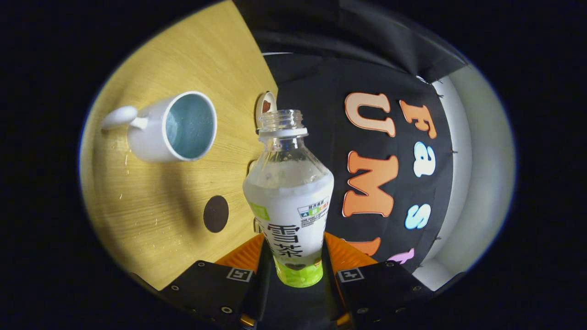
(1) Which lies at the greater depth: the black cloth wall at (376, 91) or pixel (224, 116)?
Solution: the black cloth wall at (376, 91)
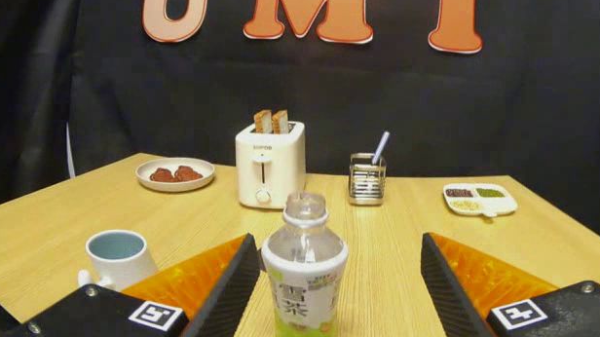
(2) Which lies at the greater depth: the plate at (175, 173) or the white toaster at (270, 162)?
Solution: the plate
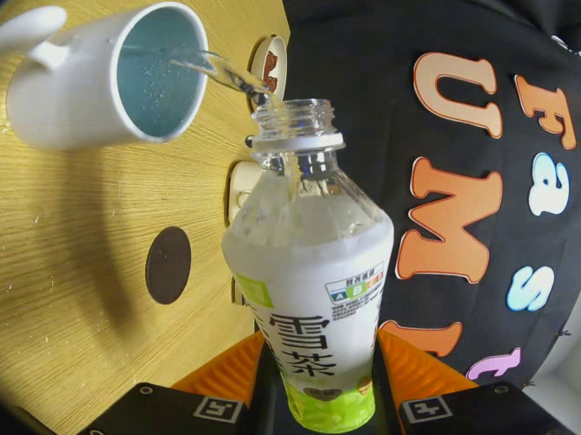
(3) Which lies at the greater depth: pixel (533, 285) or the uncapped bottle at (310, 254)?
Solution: pixel (533, 285)
